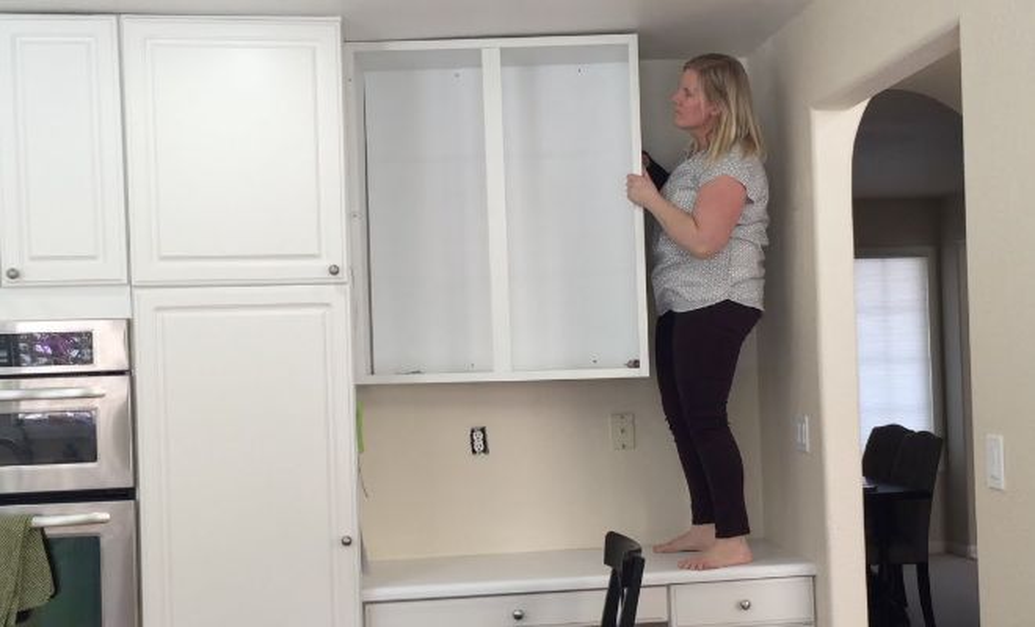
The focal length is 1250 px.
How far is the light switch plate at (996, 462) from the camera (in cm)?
228.1
